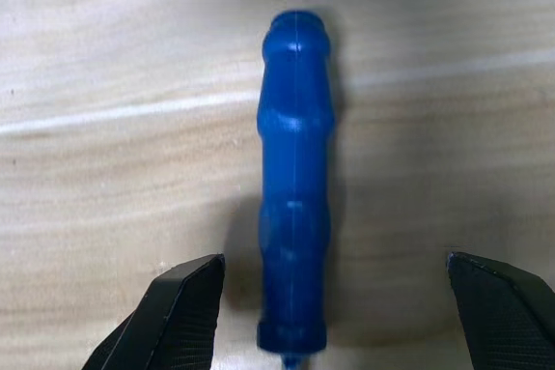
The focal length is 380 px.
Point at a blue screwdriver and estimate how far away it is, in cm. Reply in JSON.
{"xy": [294, 185], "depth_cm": 9.7}
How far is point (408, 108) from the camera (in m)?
0.111
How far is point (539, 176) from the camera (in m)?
0.106
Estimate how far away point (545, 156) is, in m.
0.106
